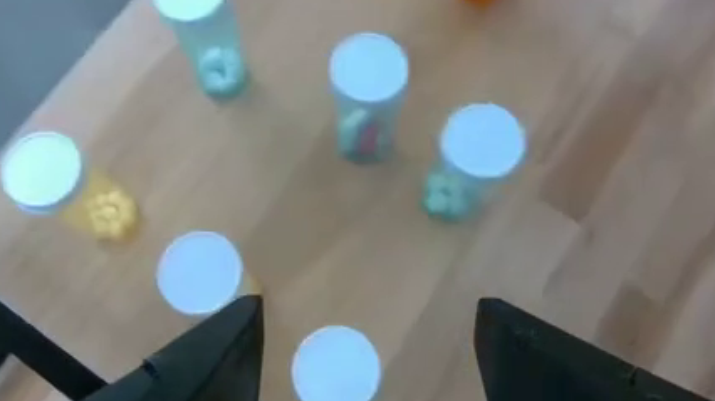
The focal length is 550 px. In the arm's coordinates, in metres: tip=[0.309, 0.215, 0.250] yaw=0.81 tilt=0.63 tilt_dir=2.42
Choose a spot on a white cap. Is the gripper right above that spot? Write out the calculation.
White cap: pixel (336, 359)
Spot straight below the gripper: (370, 344)
Gap right in the image: about -0.011 m
Gap up in the image: about -0.005 m
Image right, in the arm's axes = (cos(yaw), sin(yaw)) = (cos(0.81), sin(0.81)) = (0.689, 0.724)
Image up, in the arm's axes = (-sin(yaw), cos(yaw)) = (-0.724, 0.689)
Move = gap right * image right + gap up * image up = -0.011 * (0.689, 0.724) + (-0.005) * (-0.724, 0.689) = (-0.004, -0.011) m
Goal = tip + move = (0.309, 0.215) + (-0.004, -0.011) = (0.305, 0.204) m
Length of the move = sqrt((-0.004)^2 + (-0.011)^2) = 0.012 m
Lined up (within 0.02 m)? 0.012 < 0.02, so yes
